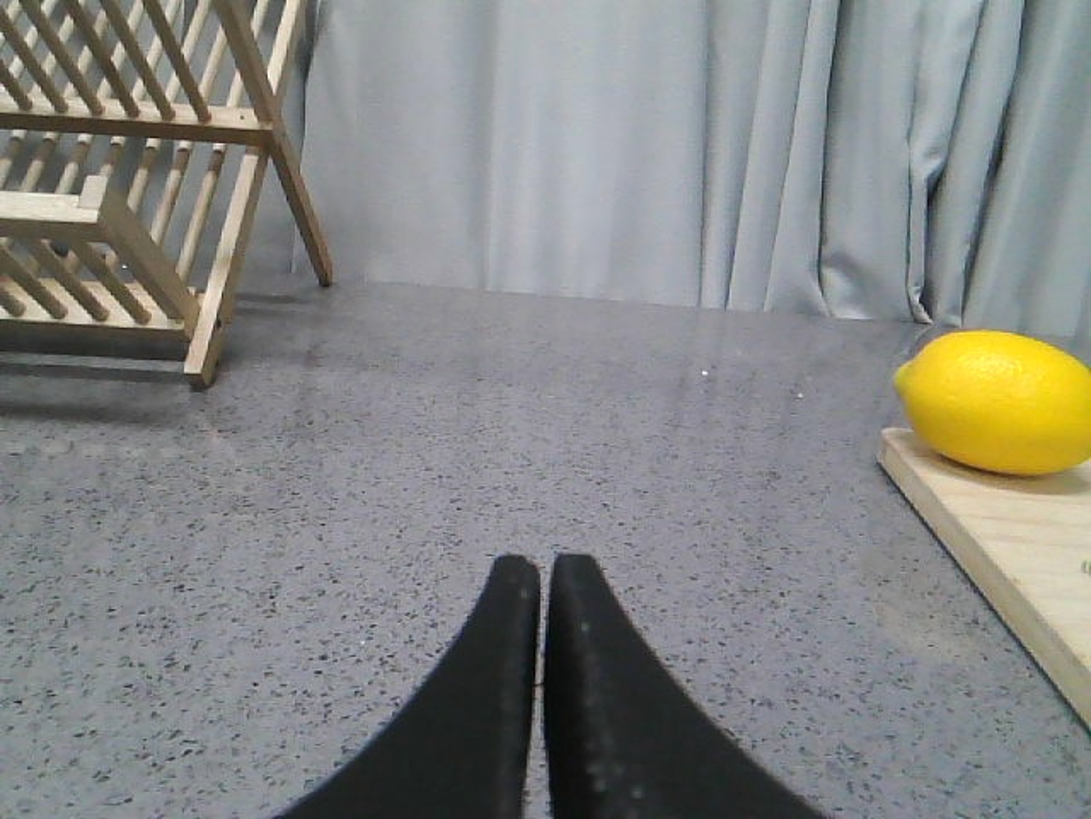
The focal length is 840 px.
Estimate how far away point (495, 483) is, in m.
0.385
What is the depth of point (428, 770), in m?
0.066
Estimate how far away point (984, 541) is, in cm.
32.4
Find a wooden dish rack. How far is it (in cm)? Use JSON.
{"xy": [128, 169], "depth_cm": 56.7}
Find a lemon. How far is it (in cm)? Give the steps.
Location: (998, 401)
Edges: (992, 331), (992, 473)
Span in pixels = 473 - 331 = 142 px
True span ~ 6.4 cm
Distance = focal length * true span / span in pixels = 840 * 6.4 / 142 = 37.9 cm
